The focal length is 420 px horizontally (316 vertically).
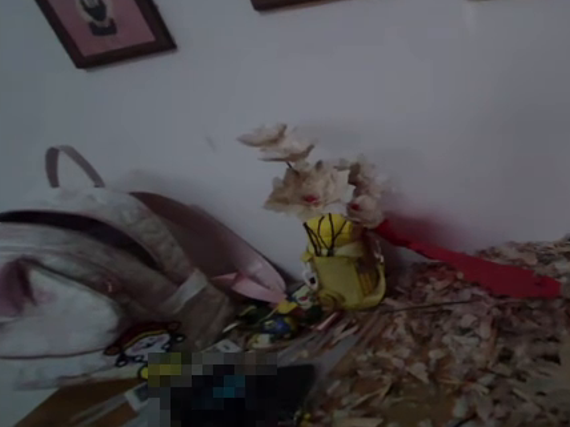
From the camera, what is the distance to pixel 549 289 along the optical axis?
0.501 meters

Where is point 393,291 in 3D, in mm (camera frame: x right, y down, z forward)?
(163, 159, 645)

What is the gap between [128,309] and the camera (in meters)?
0.587

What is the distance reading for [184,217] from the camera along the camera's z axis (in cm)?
76.6

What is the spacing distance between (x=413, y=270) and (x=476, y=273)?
120mm

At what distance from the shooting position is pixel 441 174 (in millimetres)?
613

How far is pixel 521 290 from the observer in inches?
20.44

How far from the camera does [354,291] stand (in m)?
0.633

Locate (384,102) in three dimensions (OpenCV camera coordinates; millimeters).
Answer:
(138, -214, 578)

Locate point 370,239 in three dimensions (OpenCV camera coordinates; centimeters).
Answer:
(12.7, 5.5, 63.8)

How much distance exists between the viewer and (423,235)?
64.8cm

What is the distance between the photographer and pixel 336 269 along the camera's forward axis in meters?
0.617

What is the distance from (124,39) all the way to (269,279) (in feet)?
1.741

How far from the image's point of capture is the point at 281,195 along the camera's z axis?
0.402m

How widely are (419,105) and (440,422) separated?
19.54 inches
